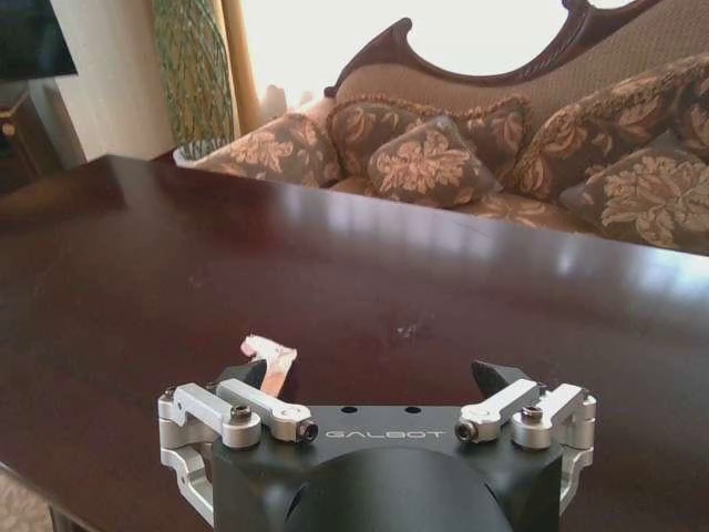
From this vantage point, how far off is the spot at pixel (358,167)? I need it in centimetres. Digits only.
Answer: 157.2
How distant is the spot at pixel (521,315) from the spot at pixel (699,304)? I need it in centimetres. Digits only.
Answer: 16.5
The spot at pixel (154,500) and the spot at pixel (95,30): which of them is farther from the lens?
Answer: spot at pixel (95,30)
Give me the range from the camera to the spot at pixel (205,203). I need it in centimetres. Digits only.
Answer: 58.4
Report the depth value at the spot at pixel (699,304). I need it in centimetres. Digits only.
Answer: 38.6
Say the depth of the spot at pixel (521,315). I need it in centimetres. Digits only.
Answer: 38.0
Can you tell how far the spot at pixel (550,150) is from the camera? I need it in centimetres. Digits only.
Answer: 129.7
